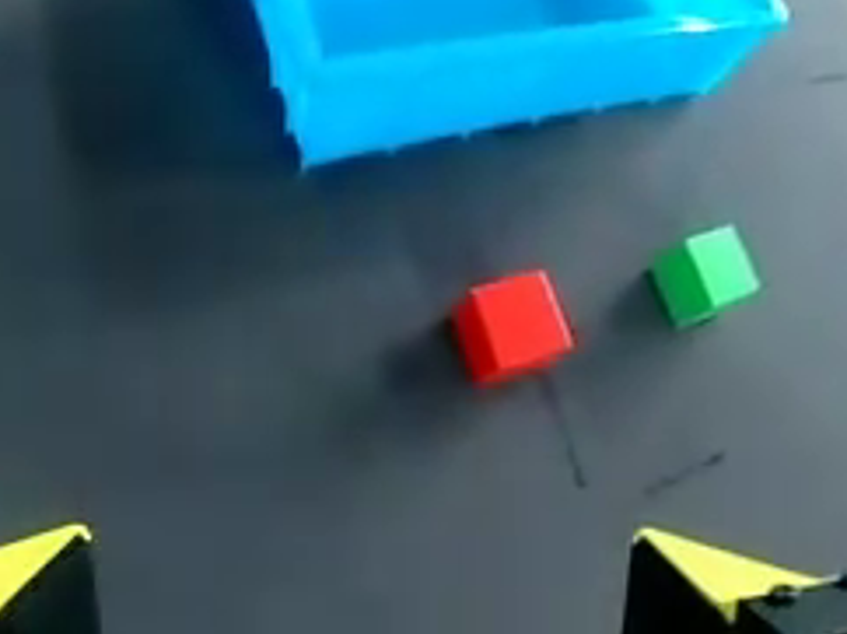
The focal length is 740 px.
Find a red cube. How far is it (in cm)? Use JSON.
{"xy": [512, 327], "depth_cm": 25.1}
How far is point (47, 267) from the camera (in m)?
0.264
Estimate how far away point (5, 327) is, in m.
0.253
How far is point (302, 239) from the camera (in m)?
0.283
